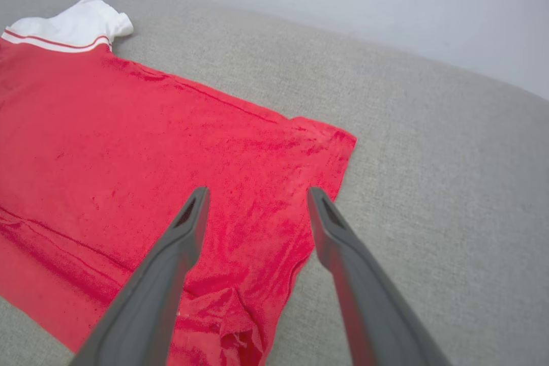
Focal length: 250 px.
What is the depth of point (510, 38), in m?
0.38
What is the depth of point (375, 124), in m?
0.25
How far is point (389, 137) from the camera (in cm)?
23.9
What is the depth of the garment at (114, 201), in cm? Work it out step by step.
Real size ≈ 24.8 cm
Opposite edges: (46, 329), (181, 78)
Size in pixels = sqrt((181 - 46)^2 + (329 - 78)^2) = 285 px
Depth = focal length * real size / size in pixels = 250 * 24.8 / 285 = 21.8 cm
